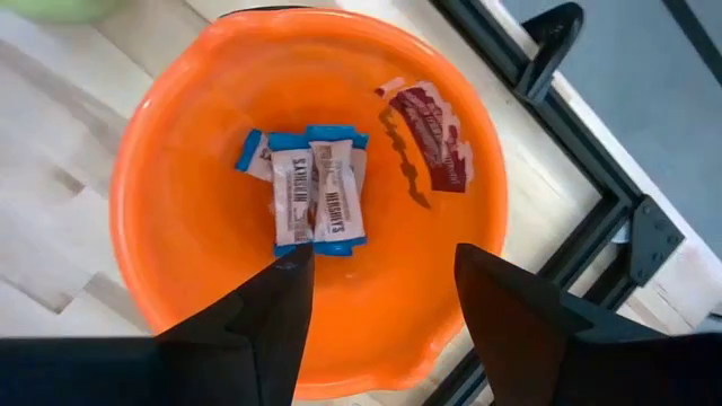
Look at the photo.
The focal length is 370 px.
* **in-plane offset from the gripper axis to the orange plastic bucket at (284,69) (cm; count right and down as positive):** (-4.7, -5.3)
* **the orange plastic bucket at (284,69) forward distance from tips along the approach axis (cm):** 9.7
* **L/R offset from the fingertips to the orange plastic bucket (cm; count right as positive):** -4.7
